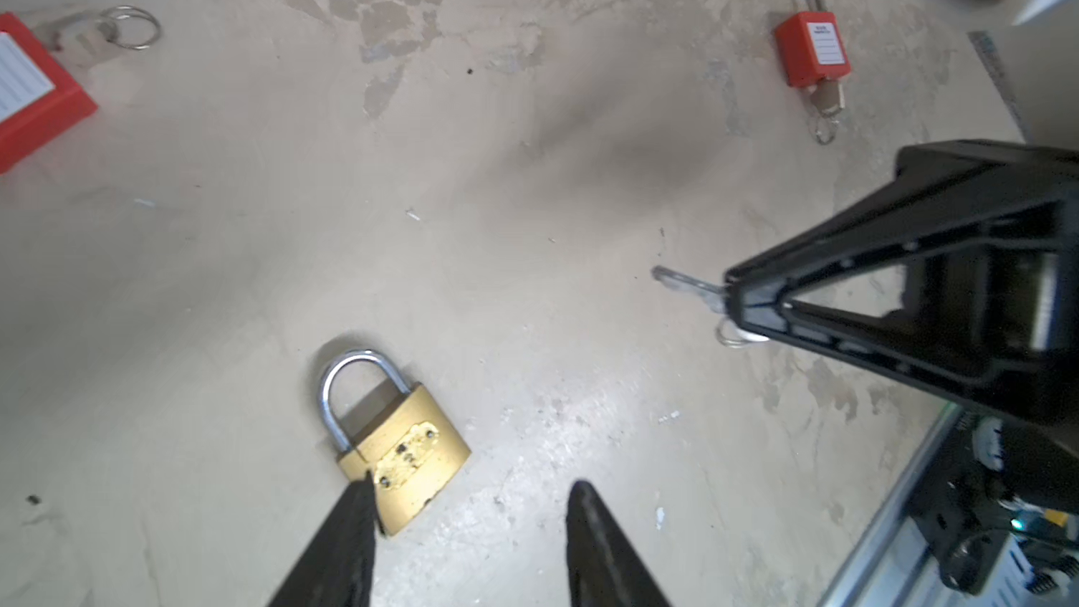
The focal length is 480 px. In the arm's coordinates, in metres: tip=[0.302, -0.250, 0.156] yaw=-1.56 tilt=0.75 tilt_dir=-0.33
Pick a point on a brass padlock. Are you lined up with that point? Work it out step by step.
Brass padlock: at (411, 453)
Going straight down, the gripper lands at: (381, 429)
Error right in the image ≈ 0.014 m
Error up in the image ≈ -0.010 m
Image right, in the arm's axes = (cos(yaw), sin(yaw)) = (cos(-1.56), sin(-1.56)) = (0.011, -1.000)
Image up, in the arm's axes = (-sin(yaw), cos(yaw)) = (1.000, 0.011)
Move = error right * image right + error up * image up = 0.014 * (0.011, -1.000) + (-0.010) * (1.000, 0.011) = (-0.010, -0.014) m
Target = tip + move = (0.302, -0.250) + (-0.010, -0.014) = (0.292, -0.264) m
Length of the move = sqrt((-0.010)^2 + (-0.014)^2) = 0.017 m
Lined up (within 0.02 m)? 0.017 < 0.02, so yes
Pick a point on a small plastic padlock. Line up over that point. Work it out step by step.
Small plastic padlock: at (812, 54)
Going straight down, the gripper lands at: (381, 429)
Error right in the image ≈ 0.291 m
Error up in the image ≈ 0.223 m
Image right, in the arm's axes = (cos(yaw), sin(yaw)) = (cos(-1.56), sin(-1.56)) = (0.011, -1.000)
Image up, in the arm's axes = (-sin(yaw), cos(yaw)) = (1.000, 0.011)
Move = error right * image right + error up * image up = 0.291 * (0.011, -1.000) + 0.223 * (1.000, 0.011) = (0.226, -0.289) m
Target = tip + move = (0.302, -0.250) + (0.226, -0.289) = (0.528, -0.539) m
Length of the move = sqrt(0.226^2 + (-0.289)^2) = 0.367 m
Lined up before the move (within 0.02 m)? 0.367 >= 0.02, so no
